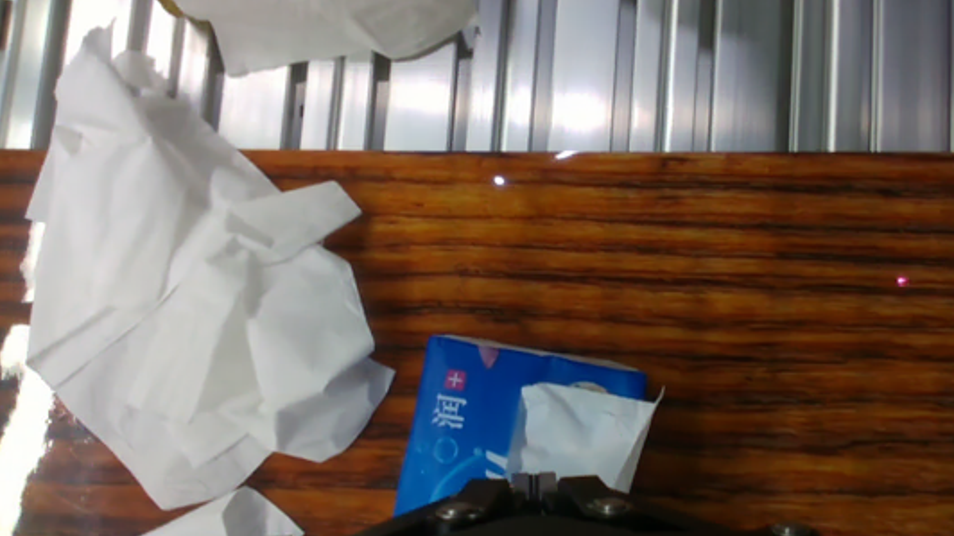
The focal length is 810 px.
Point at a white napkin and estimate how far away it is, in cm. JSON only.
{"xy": [298, 4], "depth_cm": 35.9}
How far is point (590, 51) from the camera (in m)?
0.40
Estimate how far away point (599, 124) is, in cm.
39.3
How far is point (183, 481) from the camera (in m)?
0.36
